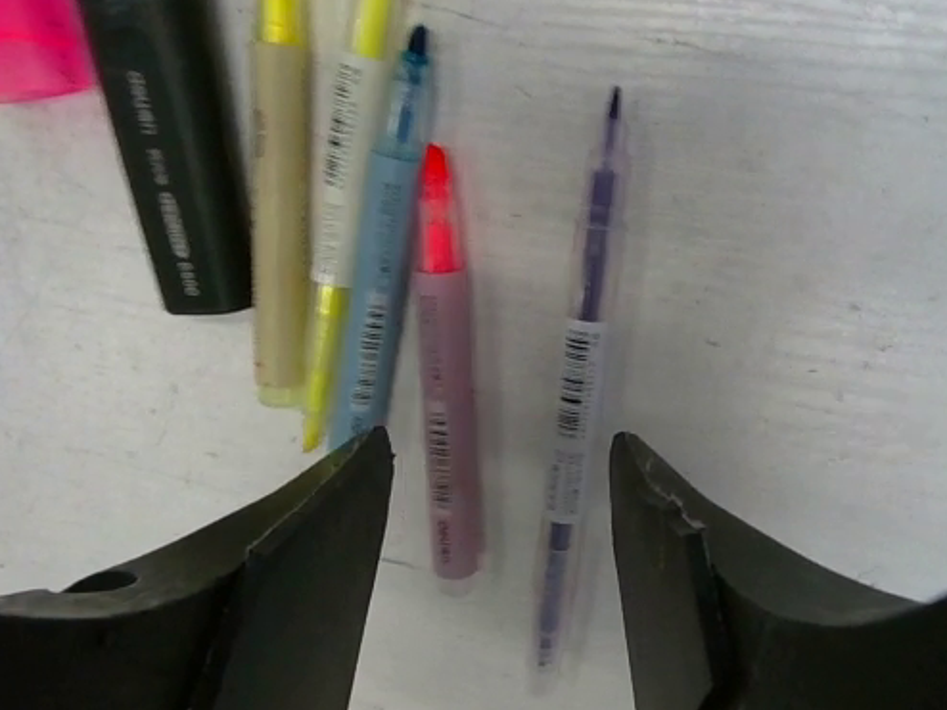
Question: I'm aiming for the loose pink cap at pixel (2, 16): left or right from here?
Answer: left

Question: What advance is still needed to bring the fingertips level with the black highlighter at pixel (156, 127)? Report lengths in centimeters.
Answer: 5.6 centimetres

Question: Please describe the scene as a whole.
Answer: A number of pens and markers lie on a whitish, lightly marked surface. Yellow, blue, pink and black items are gathered towards the left, while a slender purple pen lies apart from them. Two dark gripper fingers extend into view from the bottom corners.

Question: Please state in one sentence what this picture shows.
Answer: The picture shows several pens and markers of different colours lying on a pale surface, with two dark gripper fingers at the lower edge.

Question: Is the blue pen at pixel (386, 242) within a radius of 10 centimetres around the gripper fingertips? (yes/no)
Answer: yes

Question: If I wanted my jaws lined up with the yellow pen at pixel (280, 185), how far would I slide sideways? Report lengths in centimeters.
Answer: 4.7 centimetres left

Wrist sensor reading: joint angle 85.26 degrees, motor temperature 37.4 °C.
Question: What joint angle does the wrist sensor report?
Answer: 85.26 degrees

